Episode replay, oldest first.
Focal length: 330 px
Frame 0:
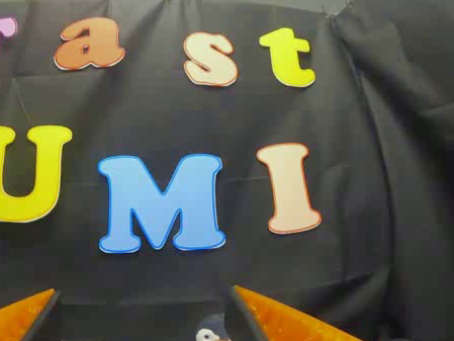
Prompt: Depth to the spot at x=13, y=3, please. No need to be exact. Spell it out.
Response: eight hundred ninety-four millimetres

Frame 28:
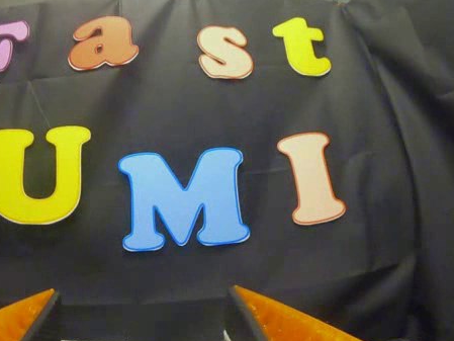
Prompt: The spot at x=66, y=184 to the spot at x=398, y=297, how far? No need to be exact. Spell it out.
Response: one thousand one hundred twelve millimetres

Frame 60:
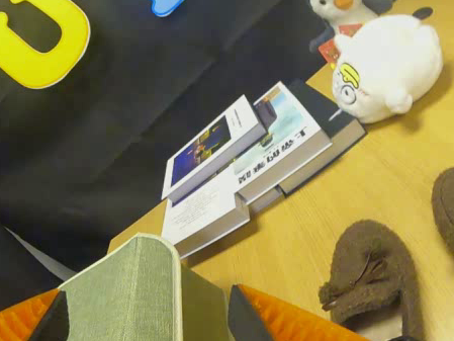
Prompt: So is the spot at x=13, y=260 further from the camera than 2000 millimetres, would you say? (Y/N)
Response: N

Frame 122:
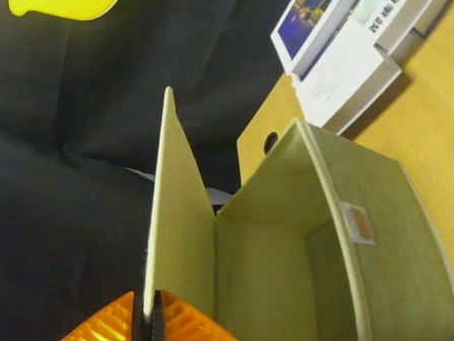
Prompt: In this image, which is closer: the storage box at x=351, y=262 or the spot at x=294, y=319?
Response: the storage box at x=351, y=262

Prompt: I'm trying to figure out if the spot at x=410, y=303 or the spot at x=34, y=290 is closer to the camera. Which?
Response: the spot at x=410, y=303

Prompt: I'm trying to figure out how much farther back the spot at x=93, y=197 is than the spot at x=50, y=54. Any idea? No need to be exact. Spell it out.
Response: one hundred eighty-three millimetres

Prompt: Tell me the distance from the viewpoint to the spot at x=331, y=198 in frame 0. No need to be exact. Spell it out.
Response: one thousand thirty millimetres

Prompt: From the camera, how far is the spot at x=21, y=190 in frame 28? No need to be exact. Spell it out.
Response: eight hundred nine millimetres

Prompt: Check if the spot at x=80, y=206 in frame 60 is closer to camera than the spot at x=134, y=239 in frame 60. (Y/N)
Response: N

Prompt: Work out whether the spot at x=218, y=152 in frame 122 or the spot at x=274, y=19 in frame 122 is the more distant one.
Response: the spot at x=218, y=152 in frame 122

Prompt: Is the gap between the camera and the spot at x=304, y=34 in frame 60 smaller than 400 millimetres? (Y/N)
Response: N

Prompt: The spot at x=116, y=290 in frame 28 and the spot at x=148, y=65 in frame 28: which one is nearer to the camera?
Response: the spot at x=116, y=290 in frame 28

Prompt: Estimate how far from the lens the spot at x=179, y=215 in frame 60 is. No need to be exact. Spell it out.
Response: five hundred sixty-nine millimetres

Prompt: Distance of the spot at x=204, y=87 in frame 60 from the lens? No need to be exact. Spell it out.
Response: eight hundred thirty-one millimetres

